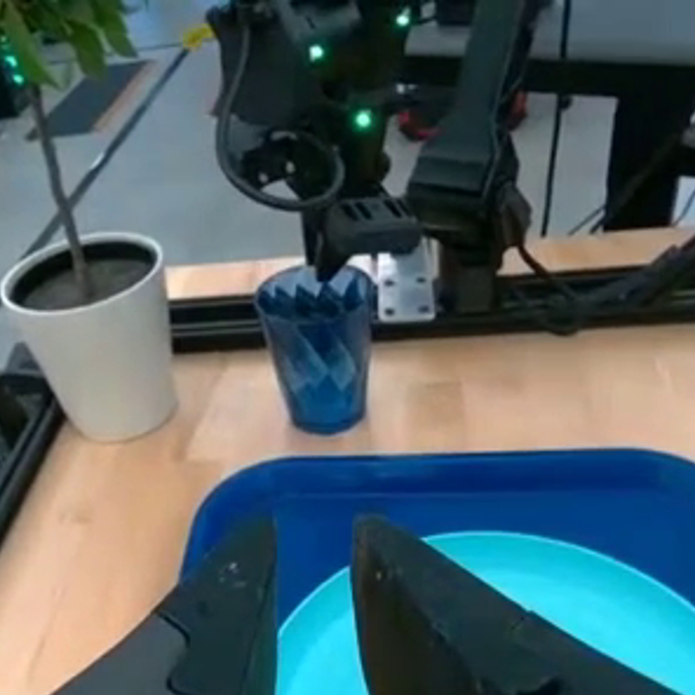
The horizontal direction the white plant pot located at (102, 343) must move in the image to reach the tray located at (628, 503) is right.
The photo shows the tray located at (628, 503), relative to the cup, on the right.
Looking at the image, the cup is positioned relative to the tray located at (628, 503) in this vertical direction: up.
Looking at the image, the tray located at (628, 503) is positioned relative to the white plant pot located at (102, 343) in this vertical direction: down.
